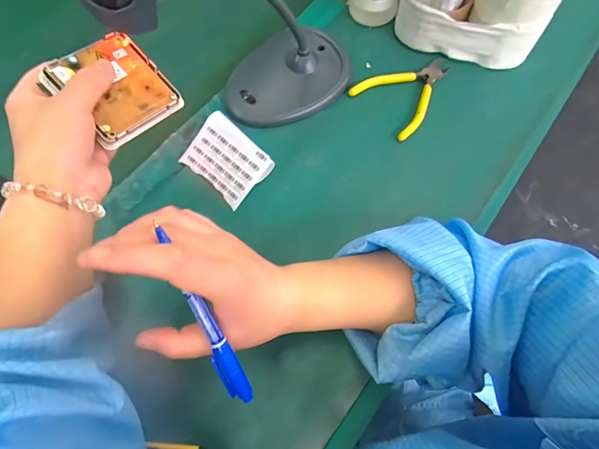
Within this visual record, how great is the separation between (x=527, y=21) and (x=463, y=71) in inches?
3.11

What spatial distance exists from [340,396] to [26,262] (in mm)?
261

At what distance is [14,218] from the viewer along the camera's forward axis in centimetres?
23.6

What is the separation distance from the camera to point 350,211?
0.393 m

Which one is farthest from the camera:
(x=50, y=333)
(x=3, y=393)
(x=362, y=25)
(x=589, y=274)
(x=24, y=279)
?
(x=362, y=25)

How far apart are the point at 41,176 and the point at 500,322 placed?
33.5cm

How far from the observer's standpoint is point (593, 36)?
490 mm

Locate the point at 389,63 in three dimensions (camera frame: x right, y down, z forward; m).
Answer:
(0.112, -0.201, 0.462)

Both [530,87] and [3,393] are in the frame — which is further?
[530,87]

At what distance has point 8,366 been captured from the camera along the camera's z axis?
7.49 inches

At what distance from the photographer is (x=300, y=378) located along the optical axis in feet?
1.099

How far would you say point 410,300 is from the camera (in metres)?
0.289

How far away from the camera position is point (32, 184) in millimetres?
238

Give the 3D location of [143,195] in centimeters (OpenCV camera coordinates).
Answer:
(-16.9, -3.1, 40.1)

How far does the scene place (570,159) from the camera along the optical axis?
53.7 cm

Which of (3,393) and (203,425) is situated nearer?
(3,393)

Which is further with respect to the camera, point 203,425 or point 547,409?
point 203,425

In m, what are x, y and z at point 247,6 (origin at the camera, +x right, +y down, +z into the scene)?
(-0.070, -0.294, 0.499)

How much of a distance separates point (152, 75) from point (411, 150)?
0.911 feet

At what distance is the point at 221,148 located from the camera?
40.2 cm

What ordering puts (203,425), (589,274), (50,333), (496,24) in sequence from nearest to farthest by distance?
(50,333) → (589,274) → (203,425) → (496,24)

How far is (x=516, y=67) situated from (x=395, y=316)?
37.0 cm

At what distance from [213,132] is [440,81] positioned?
0.277 meters
